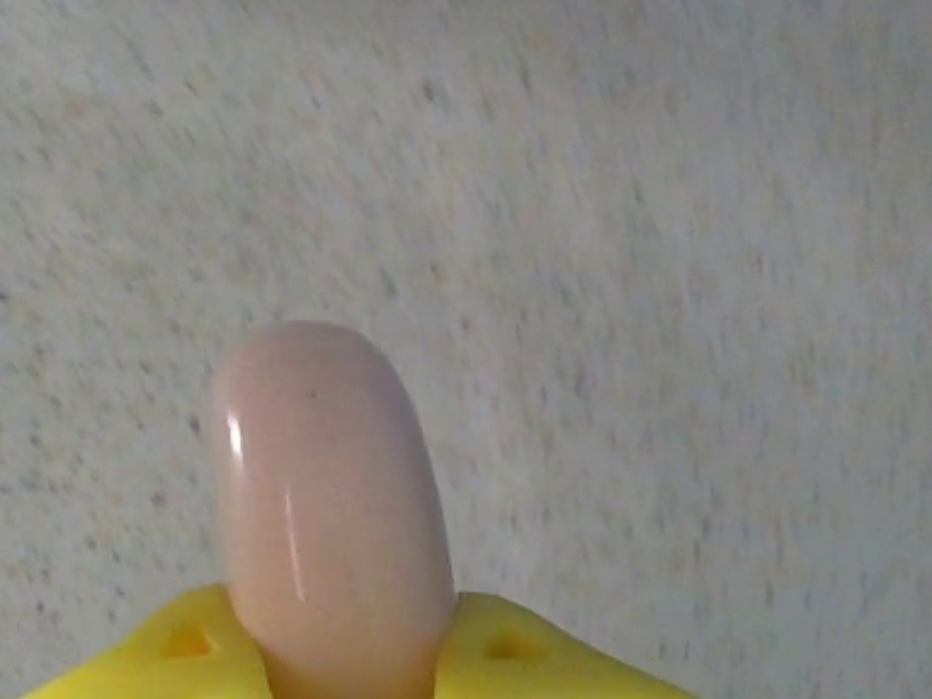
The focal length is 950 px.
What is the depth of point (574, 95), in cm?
33.1
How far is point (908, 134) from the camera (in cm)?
34.3
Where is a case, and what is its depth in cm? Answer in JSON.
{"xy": [328, 532], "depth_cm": 8.0}
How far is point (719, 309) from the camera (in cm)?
31.6
